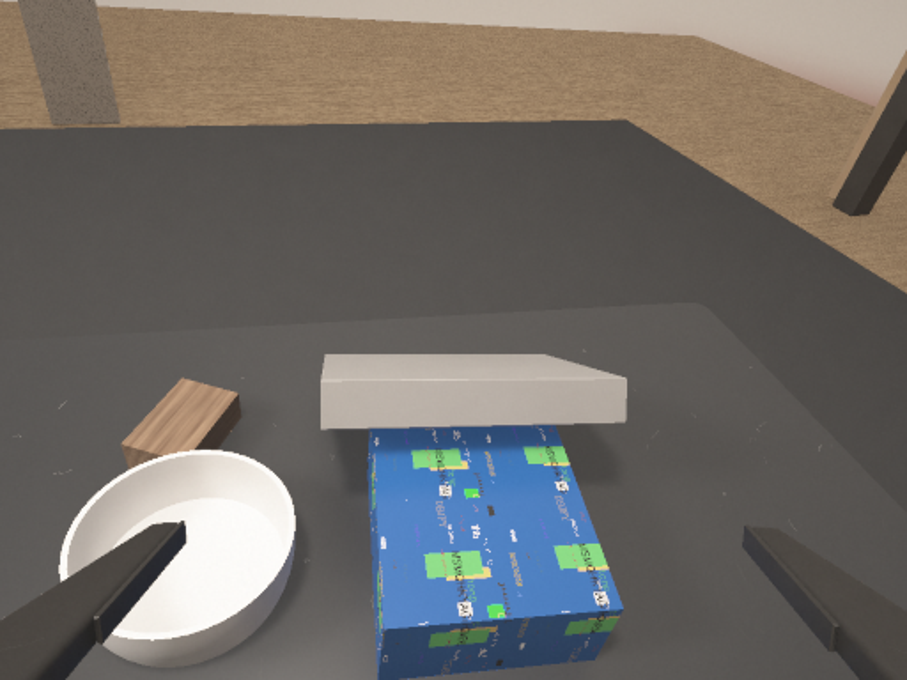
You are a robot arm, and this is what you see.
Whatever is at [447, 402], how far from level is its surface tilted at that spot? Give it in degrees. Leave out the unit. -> 56
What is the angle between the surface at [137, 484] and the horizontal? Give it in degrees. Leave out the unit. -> 87
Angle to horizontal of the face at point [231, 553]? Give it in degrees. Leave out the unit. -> 0
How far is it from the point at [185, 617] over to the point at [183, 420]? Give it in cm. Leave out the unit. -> 10
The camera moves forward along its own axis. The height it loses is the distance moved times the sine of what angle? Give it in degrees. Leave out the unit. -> 38
